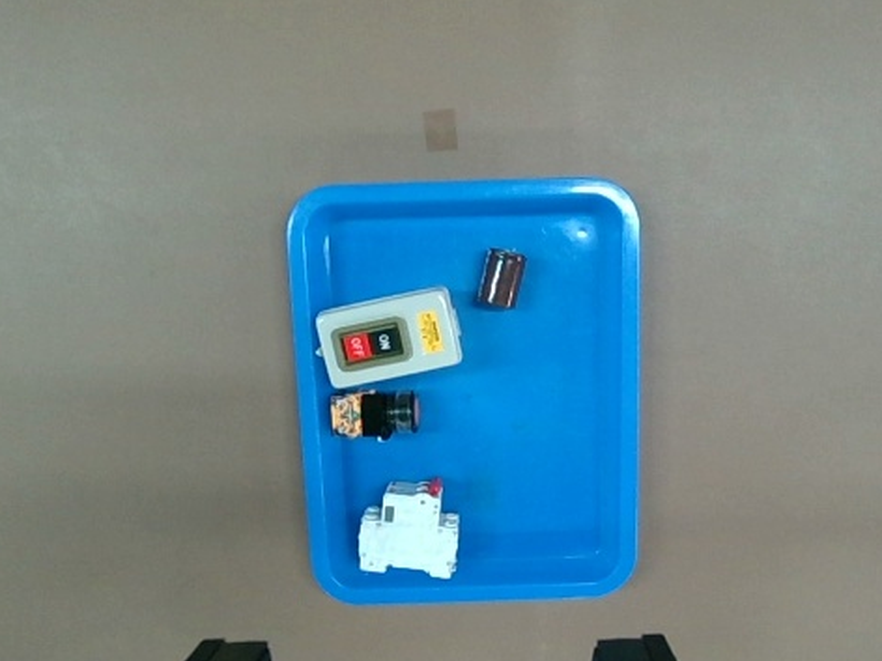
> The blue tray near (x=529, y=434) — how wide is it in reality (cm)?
26.0 cm.
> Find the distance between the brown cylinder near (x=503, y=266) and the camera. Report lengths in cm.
54.3 cm.
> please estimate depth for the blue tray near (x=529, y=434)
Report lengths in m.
0.594 m.
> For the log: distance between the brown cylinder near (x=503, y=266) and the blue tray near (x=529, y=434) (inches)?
5.5 in.
